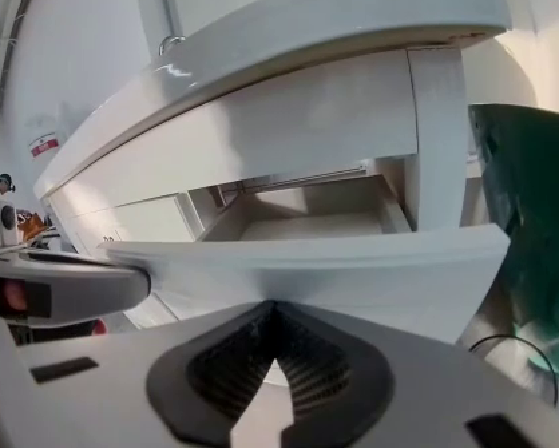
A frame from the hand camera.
Operator: How far away from the viewer does the point at (x=288, y=276) sit? No need to be exact.
Robot: 0.10 metres.
Operator: How much more distant than the point at (x=415, y=150) is the point at (x=253, y=215)? No need to be exact.
Robot: 0.22 metres.
Operator: How far does the point at (x=252, y=86) lie from the point of view of this shot? No need to be exact.
Robot: 0.15 metres.
Operator: Is the gap between the camera and the point at (x=222, y=139) smaller than 0.29 metres?
Robot: Yes.
Operator: need distance the point at (x=415, y=150) to the point at (x=464, y=142)
No need to be exact.
Robot: 0.05 metres.
